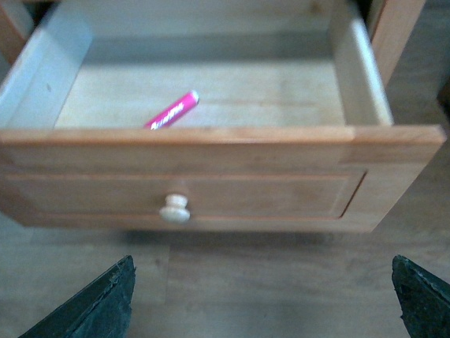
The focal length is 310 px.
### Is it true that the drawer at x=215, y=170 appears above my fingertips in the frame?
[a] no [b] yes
[b]

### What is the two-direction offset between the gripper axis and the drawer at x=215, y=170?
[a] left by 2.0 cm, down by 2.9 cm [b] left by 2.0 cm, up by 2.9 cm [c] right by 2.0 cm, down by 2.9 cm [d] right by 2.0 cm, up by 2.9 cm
[a]

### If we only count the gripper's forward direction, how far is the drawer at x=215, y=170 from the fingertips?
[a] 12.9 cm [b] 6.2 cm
[a]

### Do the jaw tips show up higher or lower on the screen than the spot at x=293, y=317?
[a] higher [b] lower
[a]

